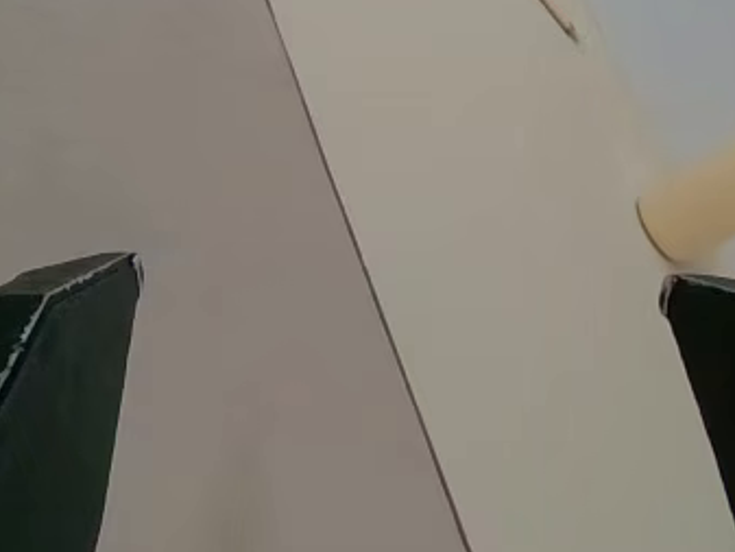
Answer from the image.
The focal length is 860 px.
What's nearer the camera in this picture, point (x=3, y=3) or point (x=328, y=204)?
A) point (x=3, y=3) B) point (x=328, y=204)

A) point (x=3, y=3)

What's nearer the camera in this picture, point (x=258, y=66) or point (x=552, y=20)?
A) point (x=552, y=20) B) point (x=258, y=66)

B) point (x=258, y=66)

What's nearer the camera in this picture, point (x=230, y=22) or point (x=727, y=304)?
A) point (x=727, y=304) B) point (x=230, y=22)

A) point (x=727, y=304)

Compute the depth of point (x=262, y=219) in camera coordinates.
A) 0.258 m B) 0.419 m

A) 0.258 m

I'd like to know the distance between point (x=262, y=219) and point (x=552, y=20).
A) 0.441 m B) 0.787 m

A) 0.441 m

